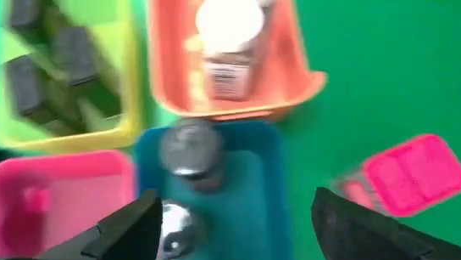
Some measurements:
Sideways and up-down adjustment to point the claw at the blue bin @ (263, 211) in cm?
right by 4.3 cm, down by 9.4 cm
Should you shift left or right to be lined up with the bright pink packet @ (412, 173)?
right
What's the depth to the blue bin @ (263, 211) in cm?
approx. 28.1 cm
What's the range from the camera to the bright pink packet @ (412, 173) in cm?
approx. 20.5 cm
